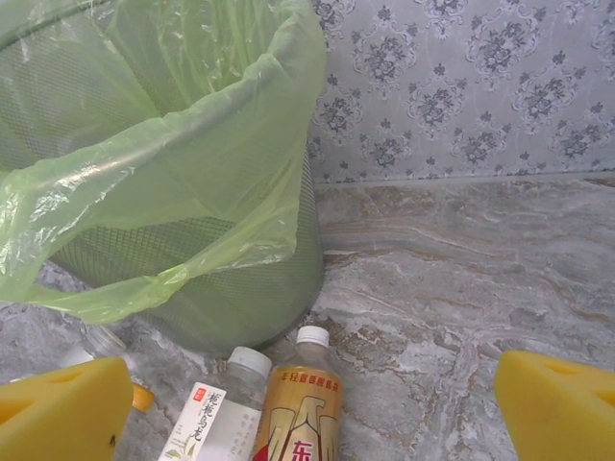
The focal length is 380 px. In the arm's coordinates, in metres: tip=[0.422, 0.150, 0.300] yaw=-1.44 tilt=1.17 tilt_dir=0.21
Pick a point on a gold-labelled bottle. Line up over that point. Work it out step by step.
Gold-labelled bottle: pixel (300, 408)
Spot straight below the gripper: below the image
Gap right in the image ~ -0.049 m
Gap up in the image ~ 0.052 m
Image right, in the arm's axes = (cos(yaw), sin(yaw)) = (cos(-1.44), sin(-1.44)) = (0.130, -0.991)
Image up, in the arm's axes = (-sin(yaw), cos(yaw)) = (0.991, 0.130)
Move = gap right * image right + gap up * image up = -0.049 * (0.130, -0.991) + 0.052 * (0.991, 0.130) = (0.045, 0.055) m
Target = tip + move = (0.422, 0.150) + (0.045, 0.055) = (0.467, 0.205) m
Distance to move = sqrt(0.045**2 + 0.055**2) = 0.071 m
Lined up already (within 0.02 m)? 0.071 >= 0.02, so no
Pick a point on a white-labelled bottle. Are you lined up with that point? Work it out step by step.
White-labelled bottle: pixel (214, 418)
Spot straight below the gripper: below the image
Gap right in the image ~ -0.125 m
Gap up in the image ~ 0.054 m
Image right, in the arm's axes = (cos(yaw), sin(yaw)) = (cos(-1.44), sin(-1.44)) = (0.130, -0.991)
Image up, in the arm's axes = (-sin(yaw), cos(yaw)) = (0.991, 0.130)
Move = gap right * image right + gap up * image up = -0.125 * (0.130, -0.991) + 0.054 * (0.991, 0.130) = (0.037, 0.131) m
Target = tip + move = (0.422, 0.150) + (0.037, 0.131) = (0.459, 0.281) m
Distance to move = sqrt(0.037**2 + 0.131**2) = 0.136 m
Lined up (within 0.02 m)? 0.136 >= 0.02, so no
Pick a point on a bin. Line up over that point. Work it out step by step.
Bin: pixel (240, 287)
Spot straight below the gripper: below the image
Gap right in the image ~ -0.081 m
Gap up in the image ~ 0.125 m
Image right, in the arm's axes = (cos(yaw), sin(yaw)) = (cos(-1.44), sin(-1.44)) = (0.130, -0.991)
Image up, in the arm's axes = (-sin(yaw), cos(yaw)) = (0.991, 0.130)
Move = gap right * image right + gap up * image up = -0.081 * (0.130, -0.991) + 0.125 * (0.991, 0.130) = (0.113, 0.097) m
Target = tip + move = (0.422, 0.150) + (0.113, 0.097) = (0.535, 0.247) m
Distance to move = sqrt(0.113**2 + 0.097**2) = 0.149 m
Lined up already (within 0.02 m)? 0.149 >= 0.02, so no
